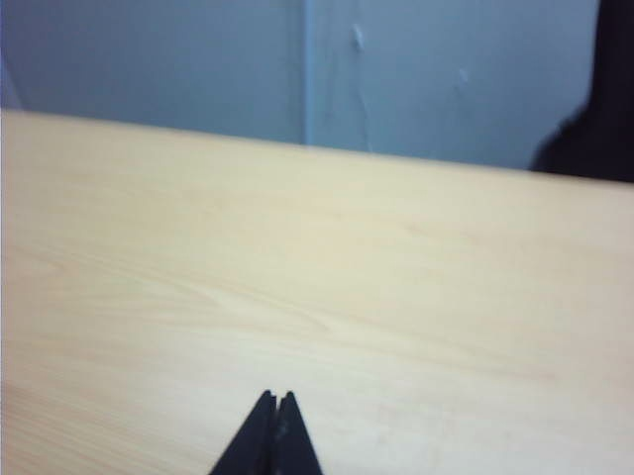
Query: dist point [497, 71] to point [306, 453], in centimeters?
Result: 196 cm
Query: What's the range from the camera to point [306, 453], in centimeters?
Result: 8 cm
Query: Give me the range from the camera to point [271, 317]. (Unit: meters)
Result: 0.44 m
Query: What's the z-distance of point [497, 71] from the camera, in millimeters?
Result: 1785 mm
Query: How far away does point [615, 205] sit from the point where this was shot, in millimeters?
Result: 619 mm
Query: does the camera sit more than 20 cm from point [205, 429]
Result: yes
